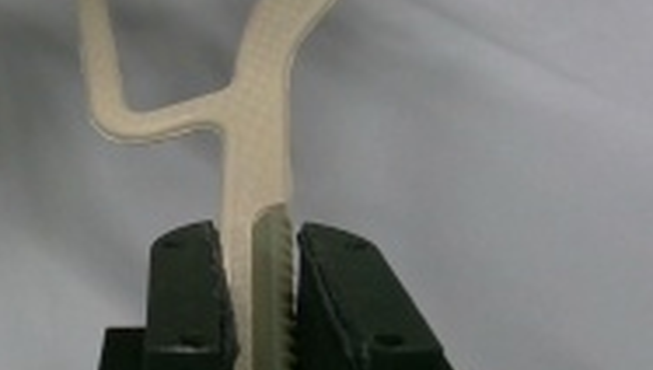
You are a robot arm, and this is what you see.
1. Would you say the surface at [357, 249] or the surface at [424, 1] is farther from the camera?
It would be the surface at [424, 1].
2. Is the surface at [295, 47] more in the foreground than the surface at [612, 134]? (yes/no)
Yes.
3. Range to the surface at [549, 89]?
I'd say 22 cm.
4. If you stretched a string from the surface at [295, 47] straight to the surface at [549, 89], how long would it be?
Around 11 cm.
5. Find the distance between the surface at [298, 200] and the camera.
Approximately 19 cm.
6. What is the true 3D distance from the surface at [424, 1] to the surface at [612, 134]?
Around 6 cm.
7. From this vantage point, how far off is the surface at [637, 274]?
Depth: 19 cm.
